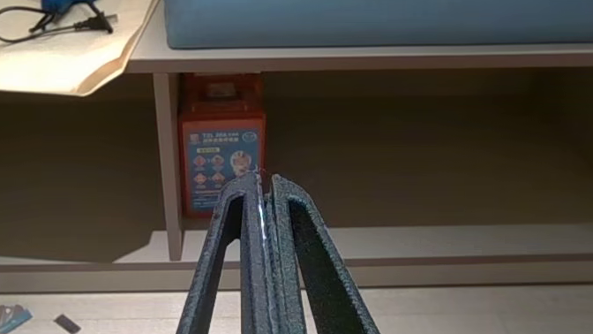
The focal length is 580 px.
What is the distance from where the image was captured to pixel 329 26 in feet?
2.37

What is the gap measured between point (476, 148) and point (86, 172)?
0.76m

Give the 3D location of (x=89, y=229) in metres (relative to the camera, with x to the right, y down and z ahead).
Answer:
(-0.350, 0.104, 0.930)

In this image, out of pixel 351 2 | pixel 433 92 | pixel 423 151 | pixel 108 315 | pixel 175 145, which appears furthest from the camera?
pixel 433 92

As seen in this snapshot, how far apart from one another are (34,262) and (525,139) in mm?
968

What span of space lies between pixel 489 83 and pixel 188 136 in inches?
29.75

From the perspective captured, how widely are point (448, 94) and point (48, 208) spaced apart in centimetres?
88.6

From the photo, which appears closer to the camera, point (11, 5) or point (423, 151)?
point (11, 5)

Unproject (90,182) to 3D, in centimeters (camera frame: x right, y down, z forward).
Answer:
(-37.9, 2.7, 101.8)

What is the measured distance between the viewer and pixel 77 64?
65.3 centimetres

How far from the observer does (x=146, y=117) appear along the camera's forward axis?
1.18 metres

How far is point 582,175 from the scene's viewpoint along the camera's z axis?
3.784 feet

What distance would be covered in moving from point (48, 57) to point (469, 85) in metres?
0.95

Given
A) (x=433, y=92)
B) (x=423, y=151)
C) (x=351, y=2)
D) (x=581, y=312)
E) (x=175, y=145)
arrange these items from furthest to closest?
1. (x=433, y=92)
2. (x=423, y=151)
3. (x=581, y=312)
4. (x=175, y=145)
5. (x=351, y=2)

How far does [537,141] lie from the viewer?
1.23 m

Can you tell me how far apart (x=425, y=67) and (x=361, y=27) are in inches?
3.75

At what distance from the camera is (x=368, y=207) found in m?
1.04

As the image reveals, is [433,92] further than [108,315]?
Yes

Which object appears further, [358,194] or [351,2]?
[358,194]

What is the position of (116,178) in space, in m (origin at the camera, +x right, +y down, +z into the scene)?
(-0.331, 0.020, 1.028)

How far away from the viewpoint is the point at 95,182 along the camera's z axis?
3.343ft

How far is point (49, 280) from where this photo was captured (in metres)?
0.88

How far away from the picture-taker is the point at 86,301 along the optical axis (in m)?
0.90
